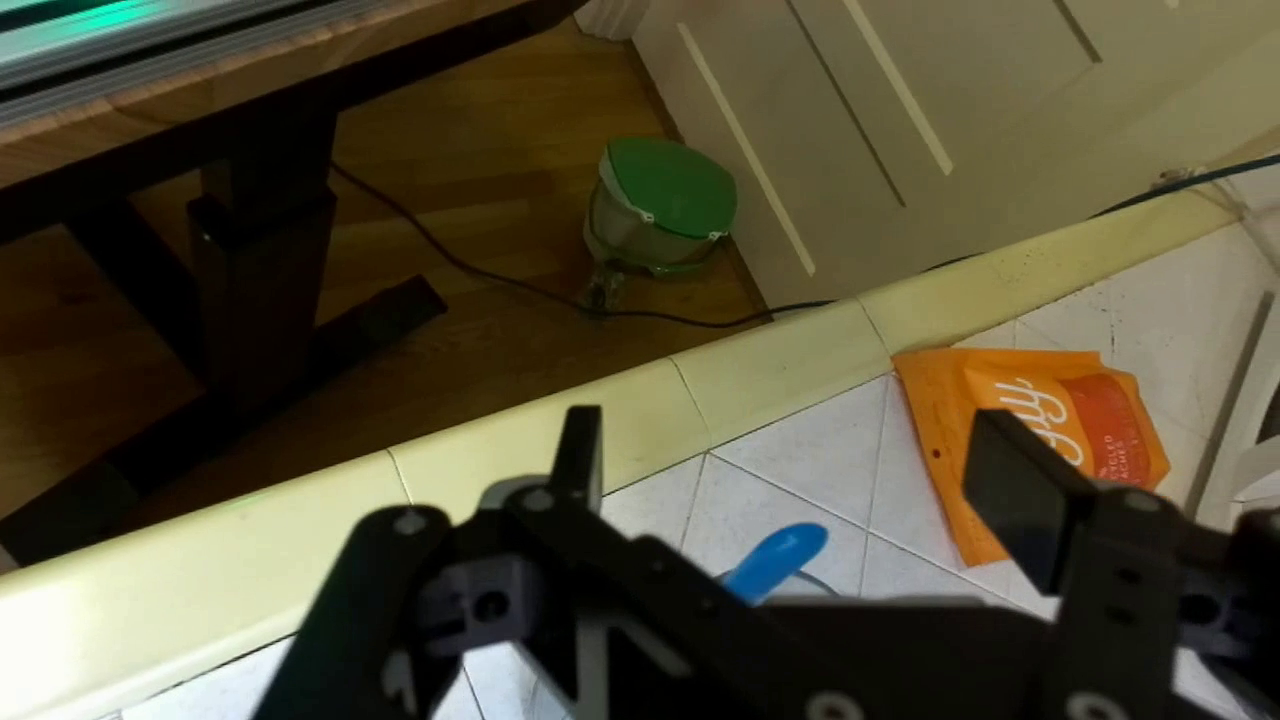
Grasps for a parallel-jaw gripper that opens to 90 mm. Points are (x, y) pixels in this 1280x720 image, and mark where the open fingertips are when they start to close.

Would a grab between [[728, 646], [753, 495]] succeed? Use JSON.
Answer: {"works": true}

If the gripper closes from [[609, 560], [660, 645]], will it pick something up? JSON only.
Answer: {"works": false, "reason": "misses"}

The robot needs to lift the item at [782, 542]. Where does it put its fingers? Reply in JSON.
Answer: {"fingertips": [[697, 524], [774, 603]]}

